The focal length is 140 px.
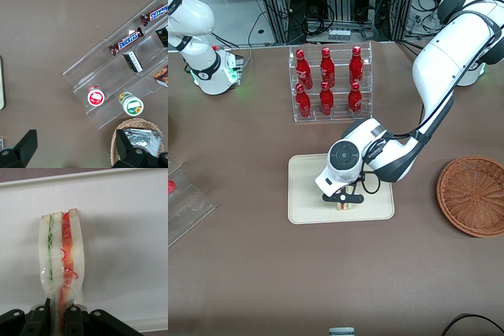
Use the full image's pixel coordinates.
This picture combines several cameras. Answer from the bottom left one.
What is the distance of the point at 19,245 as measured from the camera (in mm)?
201

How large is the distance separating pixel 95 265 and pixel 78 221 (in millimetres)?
82

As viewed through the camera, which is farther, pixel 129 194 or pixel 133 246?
pixel 133 246

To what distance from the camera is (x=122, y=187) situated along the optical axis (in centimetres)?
19.0

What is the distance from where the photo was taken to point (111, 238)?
212mm

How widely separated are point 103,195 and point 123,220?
0.148ft

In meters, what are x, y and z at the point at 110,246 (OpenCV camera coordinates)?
(0.039, -0.007, 0.216)

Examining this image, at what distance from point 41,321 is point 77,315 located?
0.090 ft

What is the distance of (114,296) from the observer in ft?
0.807

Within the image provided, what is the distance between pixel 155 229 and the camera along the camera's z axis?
0.701ft

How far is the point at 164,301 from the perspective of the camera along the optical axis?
260 mm

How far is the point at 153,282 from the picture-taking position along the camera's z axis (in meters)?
0.244

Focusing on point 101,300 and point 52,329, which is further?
point 101,300

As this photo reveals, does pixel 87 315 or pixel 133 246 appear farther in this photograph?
pixel 133 246

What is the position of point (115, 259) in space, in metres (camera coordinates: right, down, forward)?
(0.049, 0.012, 0.224)

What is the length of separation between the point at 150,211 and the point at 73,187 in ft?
0.362

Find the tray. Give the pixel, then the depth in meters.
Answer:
[130,254], 0.223 meters

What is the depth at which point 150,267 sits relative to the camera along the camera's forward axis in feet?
0.768
